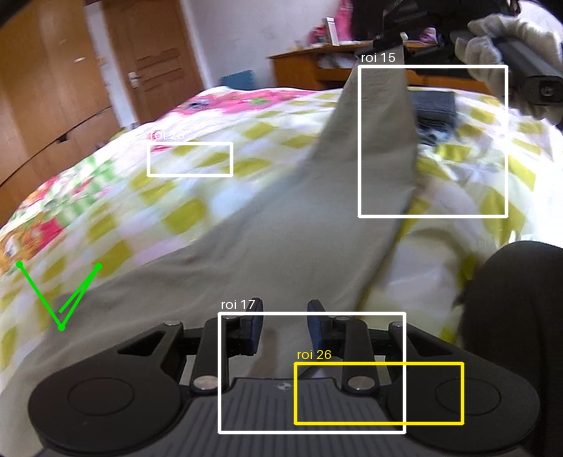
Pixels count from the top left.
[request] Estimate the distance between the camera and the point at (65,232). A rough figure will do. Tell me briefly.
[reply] It's roughly 38 cm from the lens.
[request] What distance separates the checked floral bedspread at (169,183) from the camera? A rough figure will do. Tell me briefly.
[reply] 39 cm from the camera.
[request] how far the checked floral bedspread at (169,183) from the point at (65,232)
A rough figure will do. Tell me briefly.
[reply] I get 26 cm.
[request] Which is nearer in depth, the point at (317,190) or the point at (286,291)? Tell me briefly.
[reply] The point at (286,291) is nearer the lens.
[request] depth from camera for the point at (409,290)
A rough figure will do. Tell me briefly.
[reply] I'd estimate 16 cm.
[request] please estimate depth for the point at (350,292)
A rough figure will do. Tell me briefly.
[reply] Roughly 16 cm from the viewpoint.
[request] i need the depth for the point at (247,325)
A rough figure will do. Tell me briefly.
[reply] 10 cm from the camera.
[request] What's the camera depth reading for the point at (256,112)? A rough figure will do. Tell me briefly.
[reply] The camera is 63 cm from the point at (256,112).
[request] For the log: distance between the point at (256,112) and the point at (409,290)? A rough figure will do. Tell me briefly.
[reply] That's roughly 62 cm.
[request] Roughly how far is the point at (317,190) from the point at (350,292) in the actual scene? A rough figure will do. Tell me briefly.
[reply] Straight line: 12 cm.
